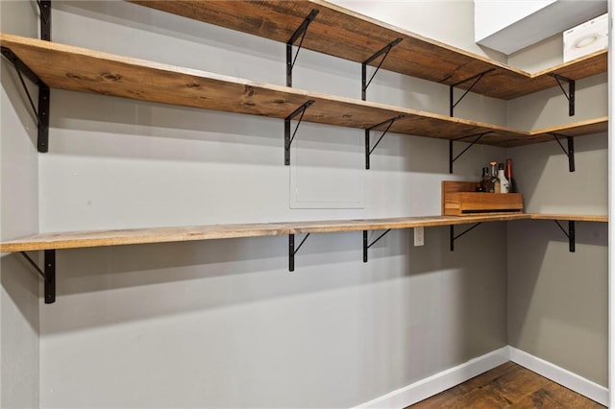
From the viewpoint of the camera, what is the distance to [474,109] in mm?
2076

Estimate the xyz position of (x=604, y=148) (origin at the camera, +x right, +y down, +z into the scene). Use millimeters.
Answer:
(1673, -316, 1772)

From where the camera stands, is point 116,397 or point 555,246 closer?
point 116,397

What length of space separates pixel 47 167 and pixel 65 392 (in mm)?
778

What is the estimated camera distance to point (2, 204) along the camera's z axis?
834 mm

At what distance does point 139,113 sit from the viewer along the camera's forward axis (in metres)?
1.19

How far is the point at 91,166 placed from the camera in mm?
1124

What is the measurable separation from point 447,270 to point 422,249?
260 mm

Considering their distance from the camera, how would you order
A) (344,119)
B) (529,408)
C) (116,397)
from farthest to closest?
(529,408)
(344,119)
(116,397)

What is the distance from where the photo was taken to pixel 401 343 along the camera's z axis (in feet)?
5.91

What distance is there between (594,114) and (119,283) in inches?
101

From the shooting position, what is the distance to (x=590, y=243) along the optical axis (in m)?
1.84

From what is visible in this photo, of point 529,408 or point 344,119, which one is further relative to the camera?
point 529,408

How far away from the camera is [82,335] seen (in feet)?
3.67

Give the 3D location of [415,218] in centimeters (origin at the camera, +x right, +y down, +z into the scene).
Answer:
(58, 7, 170)

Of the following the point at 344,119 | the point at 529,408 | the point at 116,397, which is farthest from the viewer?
the point at 529,408

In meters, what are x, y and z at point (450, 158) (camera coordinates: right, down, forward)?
(0.90, -0.29, 1.99)

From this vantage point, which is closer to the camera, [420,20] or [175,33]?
[175,33]

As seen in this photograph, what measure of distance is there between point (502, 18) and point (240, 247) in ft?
6.60

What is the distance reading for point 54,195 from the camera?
107 cm

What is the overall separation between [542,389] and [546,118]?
5.54ft

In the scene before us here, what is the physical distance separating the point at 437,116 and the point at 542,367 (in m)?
1.83

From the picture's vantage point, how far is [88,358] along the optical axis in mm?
1129
